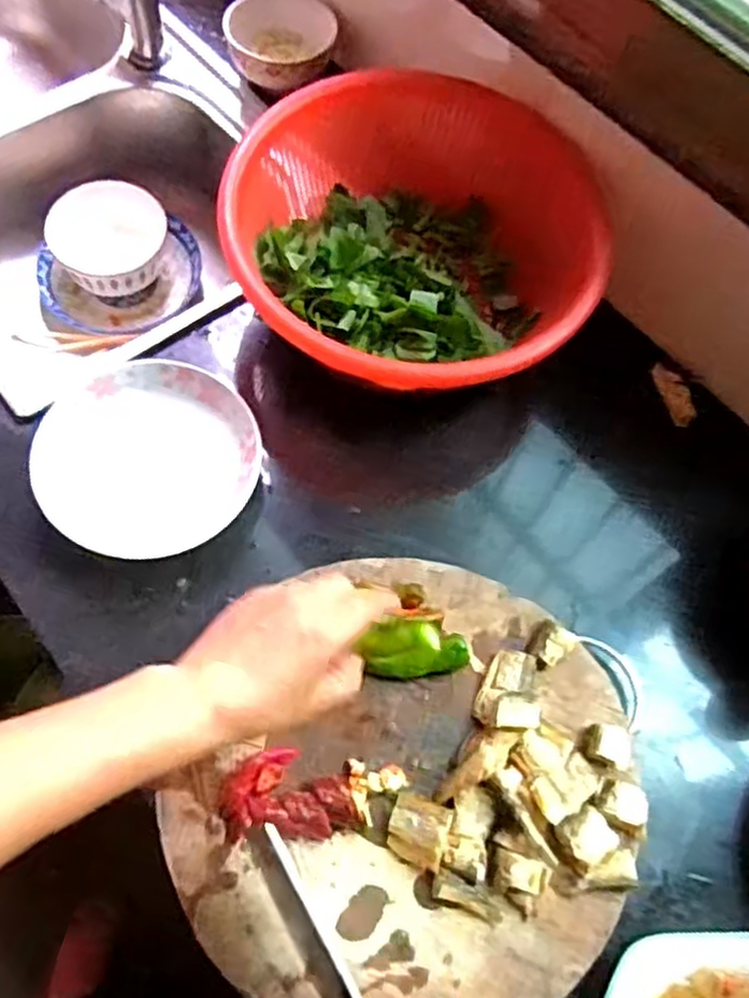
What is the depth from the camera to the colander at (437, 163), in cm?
65.0
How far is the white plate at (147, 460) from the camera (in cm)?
60.0
